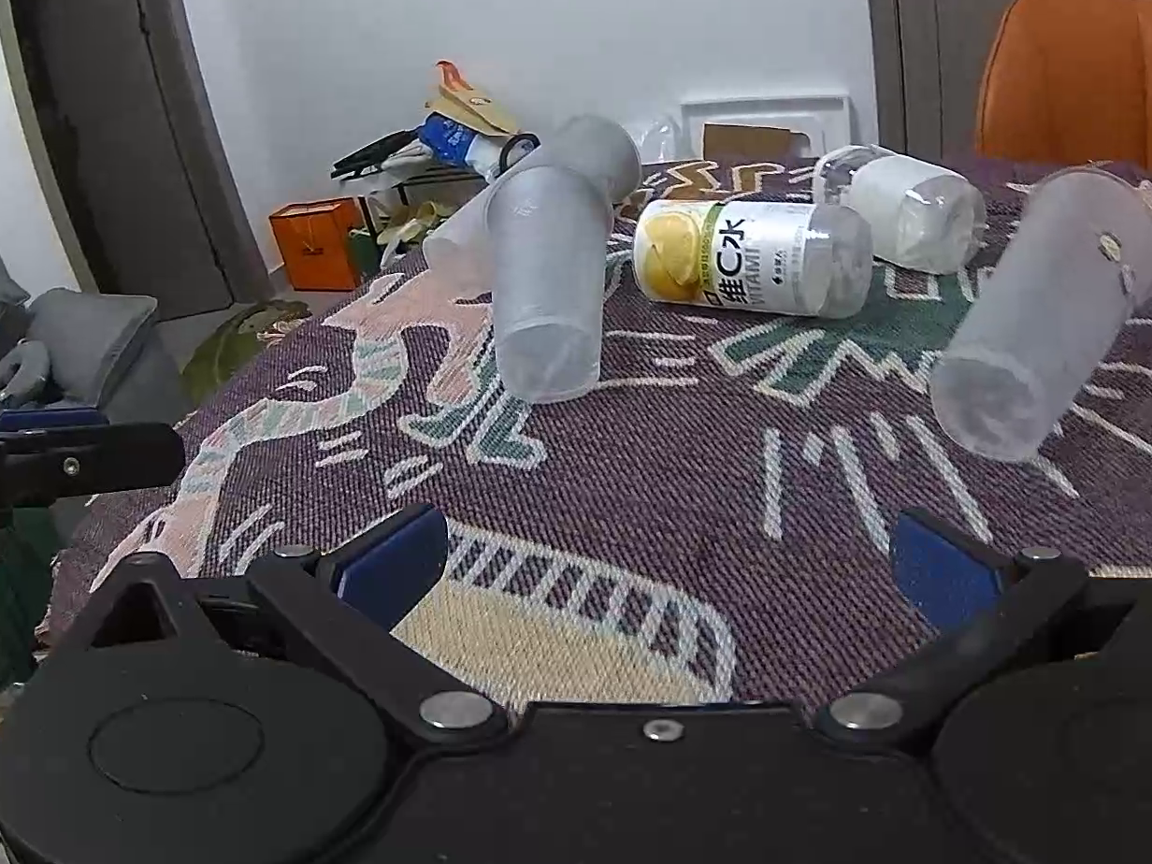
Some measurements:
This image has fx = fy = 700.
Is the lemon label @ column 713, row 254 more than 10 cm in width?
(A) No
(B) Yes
A
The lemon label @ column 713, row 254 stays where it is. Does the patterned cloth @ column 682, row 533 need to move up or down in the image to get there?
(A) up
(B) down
A
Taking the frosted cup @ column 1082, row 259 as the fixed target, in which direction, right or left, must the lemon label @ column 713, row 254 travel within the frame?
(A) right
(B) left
A
